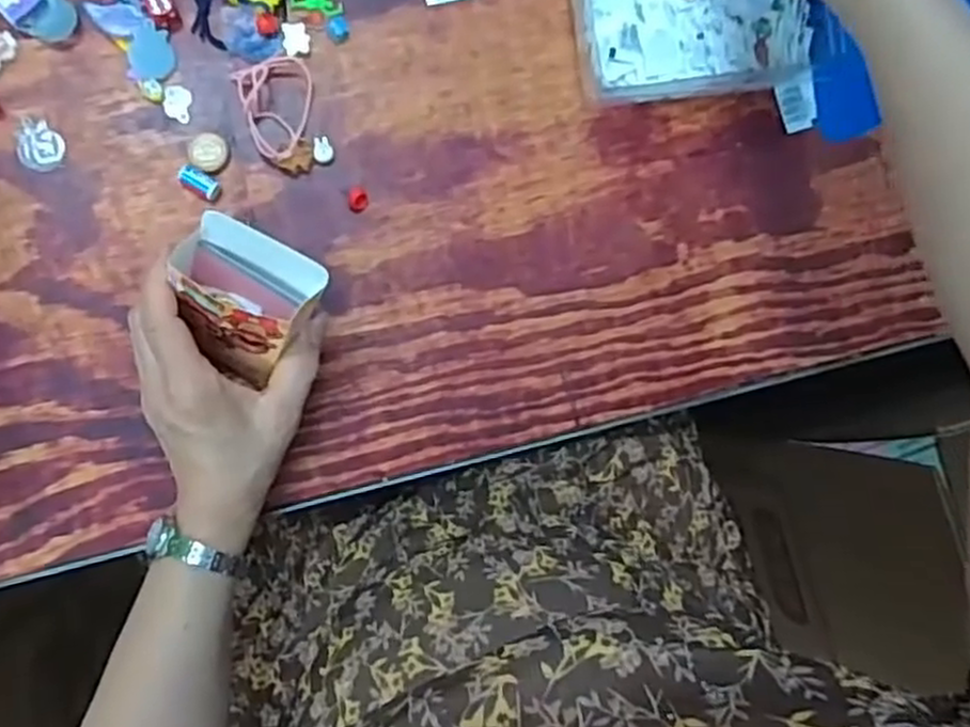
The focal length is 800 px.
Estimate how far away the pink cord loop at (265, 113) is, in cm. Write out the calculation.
Endpoints: (266, 59), (302, 174)
Real span ≈ 7.1 cm
Span in the image = √((302 - 266)² + (174 - 59)²) = 121 px
Distance from the camera = focal length · real span / span in the image = 800 · 7.1 / 121 = 46.9 cm
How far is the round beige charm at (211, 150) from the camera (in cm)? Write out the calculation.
Endpoints: (187, 152), (230, 152)
Real span ≈ 2.5 cm
Span in the image = 230 - 187 = 43 px
Distance from the camera = focal length · real span / span in the image = 800 · 2.5 / 43 = 46.5 cm
